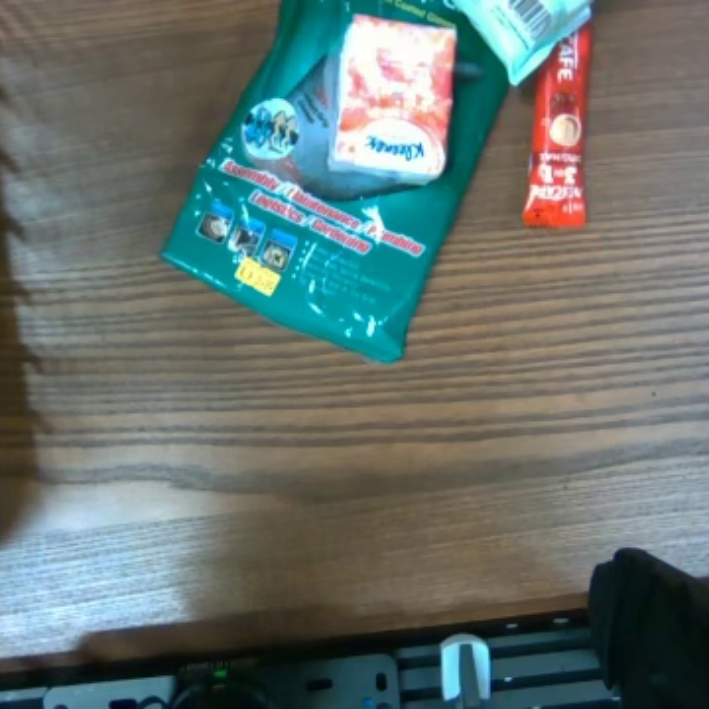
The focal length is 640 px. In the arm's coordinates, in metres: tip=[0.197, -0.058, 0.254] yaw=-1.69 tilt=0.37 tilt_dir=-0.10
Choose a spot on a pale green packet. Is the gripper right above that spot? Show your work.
Pale green packet: at (522, 42)
Where the gripper would land: (300, 376)
Offset right in the image: about 0.109 m
Offset up in the image: about 0.170 m
Image right, in the arm's axes = (cos(yaw), sin(yaw)) = (cos(-1.69), sin(-1.69)) = (-0.119, -0.993)
Image up, in the arm's axes = (-sin(yaw), cos(yaw)) = (0.993, -0.119)
Move = offset right * image right + offset up * image up = 0.109 * (-0.119, -0.993) + 0.170 * (0.993, -0.119) = (0.156, -0.128) m
Target = tip + move = (0.197, -0.058) + (0.156, -0.128) = (0.353, -0.186) m
Distance to move = sqrt(0.156^2 + (-0.128)^2) = 0.202 m
Lined up (within 0.02 m)? 0.202 >= 0.02, so no
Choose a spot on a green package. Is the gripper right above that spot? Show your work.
Green package: at (312, 239)
Where the gripper would land: (300, 376)
Offset right in the image: about 0.005 m
Offset up in the image: about 0.075 m
Image right, in the arm's axes = (cos(yaw), sin(yaw)) = (cos(-1.69), sin(-1.69)) = (-0.119, -0.993)
Image up, in the arm's axes = (-sin(yaw), cos(yaw)) = (0.993, -0.119)
Move = offset right * image right + offset up * image up = 0.005 * (-0.119, -0.993) + 0.075 * (0.993, -0.119) = (0.074, -0.014) m
Target = tip + move = (0.197, -0.058) + (0.074, -0.014) = (0.271, -0.072) m
Distance to move = sqrt(0.074^2 + (-0.014)^2) = 0.075 m
Lined up (within 0.02 m)? 0.075 >= 0.02, so no
